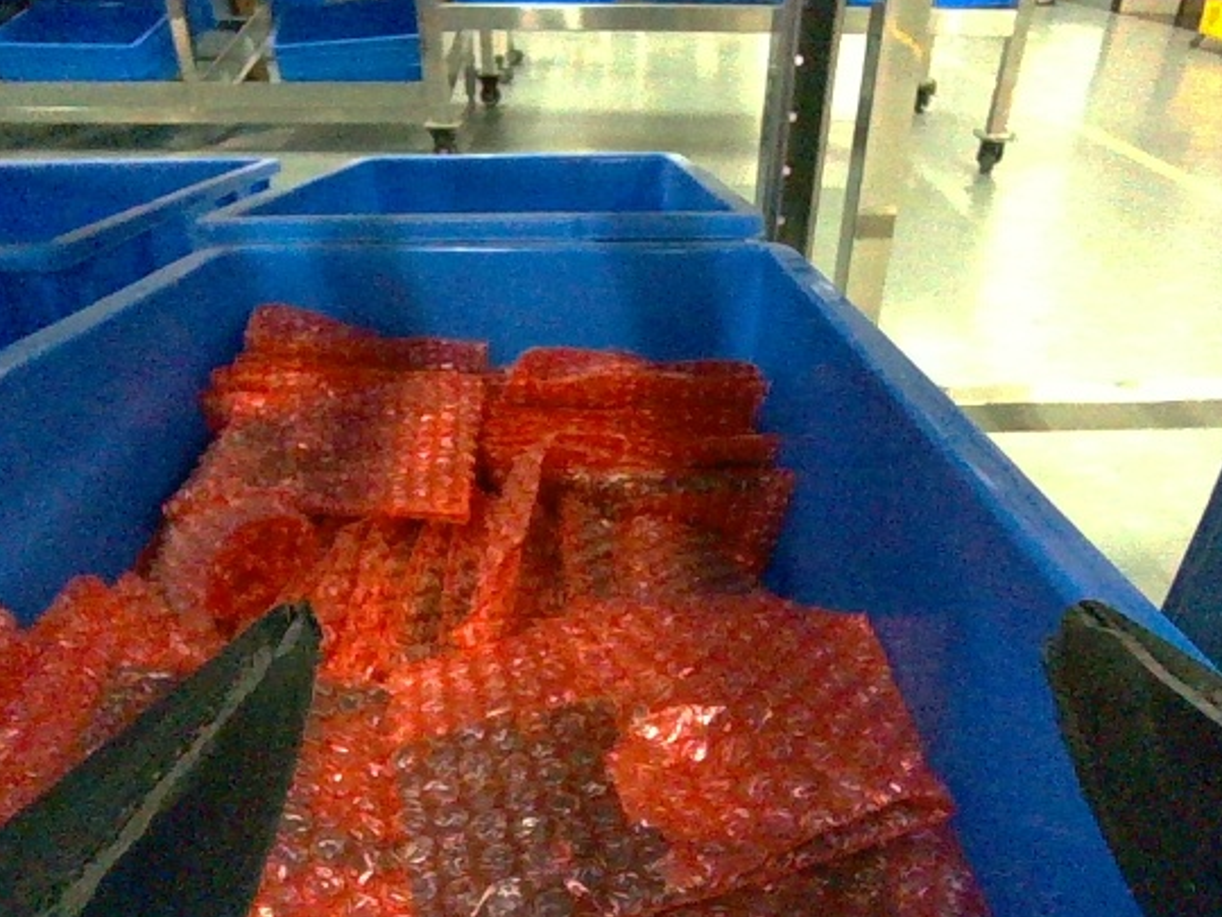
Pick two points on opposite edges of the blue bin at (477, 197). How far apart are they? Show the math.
Actual span: about 35.4 cm
Edge pixels: (247, 200), (736, 195)
Span in the image = sqrt((736 - 247)^2 + (200 - 195)^2) = 489 px
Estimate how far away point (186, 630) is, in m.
0.325
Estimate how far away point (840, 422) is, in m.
0.376
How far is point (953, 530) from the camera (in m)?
0.258
